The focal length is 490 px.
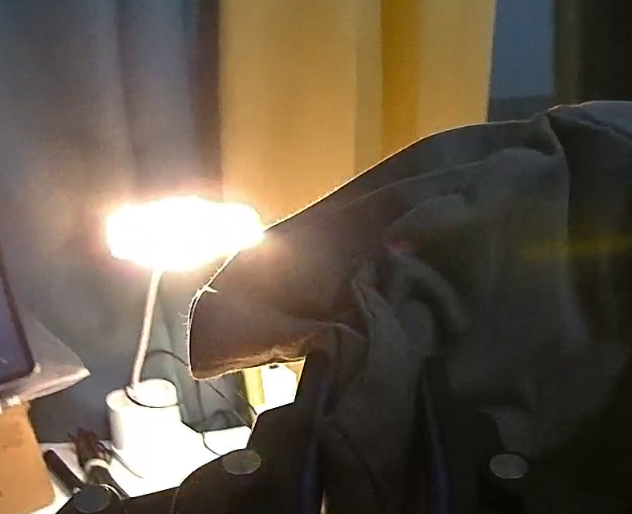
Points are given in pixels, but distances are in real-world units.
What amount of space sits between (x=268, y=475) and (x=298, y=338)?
4.4 cm

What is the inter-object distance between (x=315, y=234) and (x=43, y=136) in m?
0.40

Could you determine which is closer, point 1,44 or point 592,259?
point 592,259

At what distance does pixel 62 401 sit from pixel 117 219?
27.7cm

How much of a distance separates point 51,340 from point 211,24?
13.95 inches

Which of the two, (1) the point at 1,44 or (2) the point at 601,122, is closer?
(2) the point at 601,122

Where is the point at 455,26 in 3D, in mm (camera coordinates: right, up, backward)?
(155, 266, -503)

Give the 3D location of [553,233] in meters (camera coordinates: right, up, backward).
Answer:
(0.068, 0.007, -0.129)

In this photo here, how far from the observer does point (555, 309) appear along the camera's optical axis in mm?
125

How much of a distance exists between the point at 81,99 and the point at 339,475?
1.437ft

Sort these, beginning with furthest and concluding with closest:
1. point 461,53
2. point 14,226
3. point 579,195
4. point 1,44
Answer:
point 461,53 > point 14,226 > point 1,44 > point 579,195

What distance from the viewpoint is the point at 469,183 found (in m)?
0.13

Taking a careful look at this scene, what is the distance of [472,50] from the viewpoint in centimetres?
51.0

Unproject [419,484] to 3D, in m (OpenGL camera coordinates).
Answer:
(0.020, -0.046, -0.090)

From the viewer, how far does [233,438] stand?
1.821 feet

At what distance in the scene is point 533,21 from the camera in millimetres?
793

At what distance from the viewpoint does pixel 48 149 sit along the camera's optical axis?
41.9 cm

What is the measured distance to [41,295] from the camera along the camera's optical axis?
1.495 ft

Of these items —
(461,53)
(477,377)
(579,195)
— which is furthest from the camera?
(461,53)

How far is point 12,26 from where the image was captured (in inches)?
14.52

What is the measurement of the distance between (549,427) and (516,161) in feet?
0.24

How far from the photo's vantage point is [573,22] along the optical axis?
2.689 ft

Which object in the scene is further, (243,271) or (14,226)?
(14,226)
